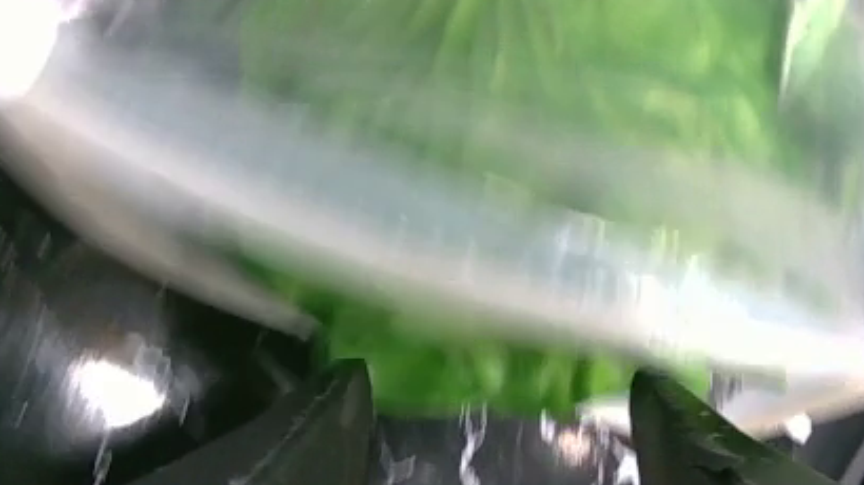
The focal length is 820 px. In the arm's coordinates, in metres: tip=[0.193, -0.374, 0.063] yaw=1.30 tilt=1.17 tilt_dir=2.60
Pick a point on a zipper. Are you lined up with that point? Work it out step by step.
Zipper: at (466, 256)
Spot straight below the gripper: (455, 401)
Offset right in the picture ~ -0.029 m
Offset up in the picture ~ 0.013 m
Picture right, in the arm's axes = (cos(yaw), sin(yaw)) = (cos(1.30), sin(1.30)) = (0.267, 0.964)
Picture up, in the arm's axes = (-sin(yaw), cos(yaw)) = (-0.964, 0.267)
Move = offset right * picture right + offset up * picture up = -0.029 * (0.267, 0.964) + 0.013 * (-0.964, 0.267) = (-0.020, -0.024) m
Target = tip + move = (0.193, -0.374) + (-0.020, -0.024) = (0.173, -0.398) m
Distance to move = sqrt((-0.020)**2 + (-0.024)**2) = 0.031 m
Lined up (within 0.02 m)? 0.031 >= 0.02, so no
